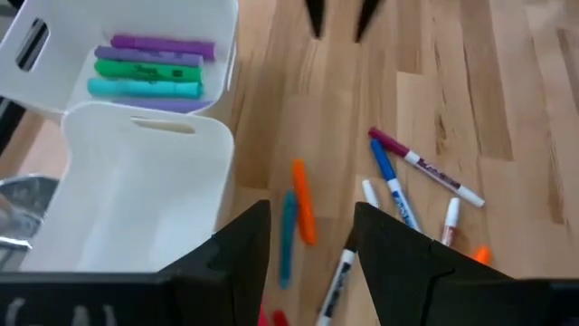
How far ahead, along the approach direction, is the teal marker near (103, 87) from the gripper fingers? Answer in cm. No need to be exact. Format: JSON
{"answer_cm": 22}
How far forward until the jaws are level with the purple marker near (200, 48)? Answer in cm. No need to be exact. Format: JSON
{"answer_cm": 26}
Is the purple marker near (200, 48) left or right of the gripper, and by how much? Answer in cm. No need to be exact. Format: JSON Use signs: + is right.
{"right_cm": -12}
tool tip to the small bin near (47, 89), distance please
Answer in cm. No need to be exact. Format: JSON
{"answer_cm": 33}
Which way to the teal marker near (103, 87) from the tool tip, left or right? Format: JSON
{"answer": "left"}
